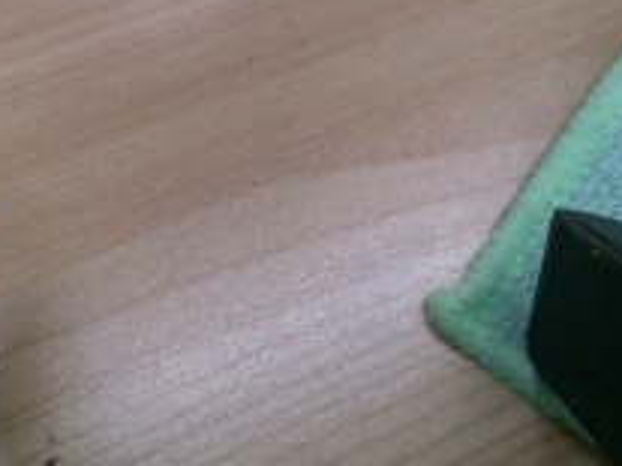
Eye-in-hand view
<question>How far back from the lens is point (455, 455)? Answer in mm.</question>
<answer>100 mm</answer>
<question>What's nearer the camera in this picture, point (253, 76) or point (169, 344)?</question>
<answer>point (169, 344)</answer>
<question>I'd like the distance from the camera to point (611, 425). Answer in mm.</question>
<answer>83 mm</answer>
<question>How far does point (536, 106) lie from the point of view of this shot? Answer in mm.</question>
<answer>128 mm</answer>
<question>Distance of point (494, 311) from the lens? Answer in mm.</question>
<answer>109 mm</answer>
